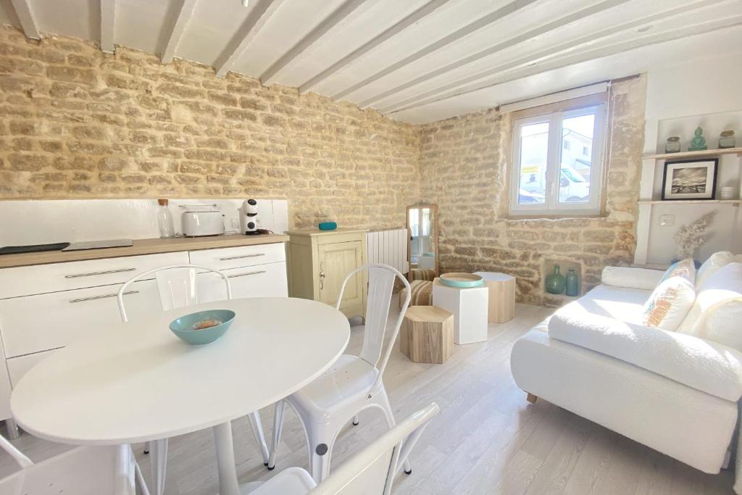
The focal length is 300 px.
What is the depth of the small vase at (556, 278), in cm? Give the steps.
Edges: (555, 265), (555, 294)
Physical span ≈ 34.2 cm
Span in pixels = 294 - 265 = 29 px
Distance from the camera = focal length * physical span / span in pixels = 300 * 34.2 / 29 = 353.8 cm
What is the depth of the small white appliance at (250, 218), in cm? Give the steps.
Edges: (249, 198), (249, 235)
Physical span ≈ 33.0 cm
Span in pixels = 235 - 198 = 37 px
Distance from the camera = focal length * physical span / span in pixels = 300 * 33.0 / 37 = 267.6 cm
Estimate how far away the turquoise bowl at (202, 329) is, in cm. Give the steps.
Edges: (169, 329), (235, 316)
Physical span ≈ 22.2 cm
Span in pixels = sqrt((235 - 169)^2 + (329 - 316)^2) = 67 px
Distance from the camera = focal length * physical span / span in pixels = 300 * 22.2 / 67 = 99.4 cm
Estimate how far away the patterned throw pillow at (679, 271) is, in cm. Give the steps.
Edges: (659, 281), (695, 281)
Physical span ≈ 26.4 cm
Span in pixels = 695 - 659 = 36 px
Distance from the camera = focal length * physical span / span in pixels = 300 * 26.4 / 36 = 220.0 cm
